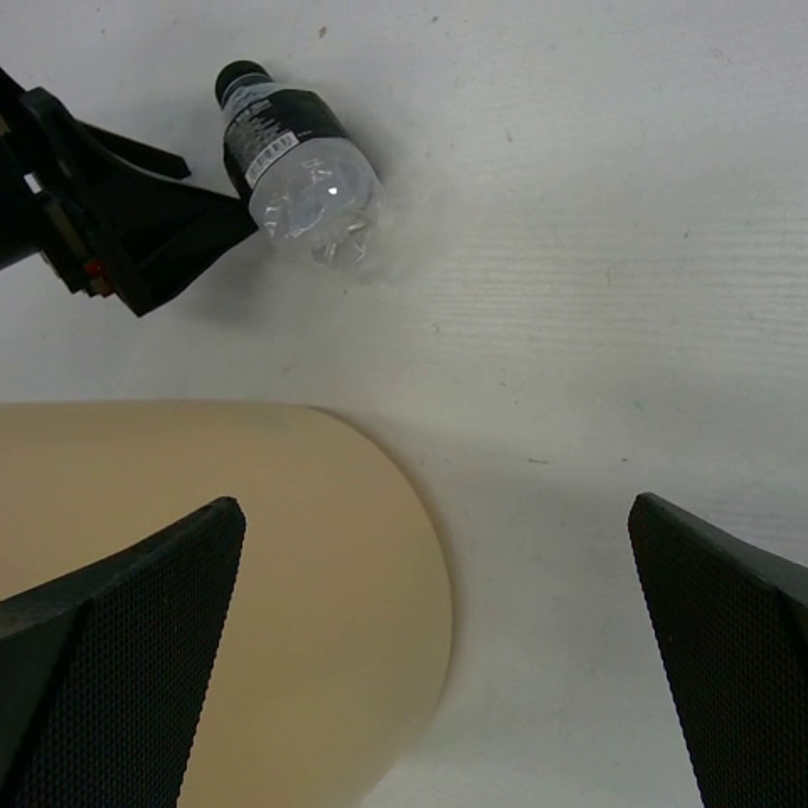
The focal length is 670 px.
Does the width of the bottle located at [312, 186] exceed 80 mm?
no
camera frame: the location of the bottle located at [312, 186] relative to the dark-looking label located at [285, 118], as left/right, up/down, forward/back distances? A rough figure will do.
right: 13 mm, down: 31 mm and back: 2 mm
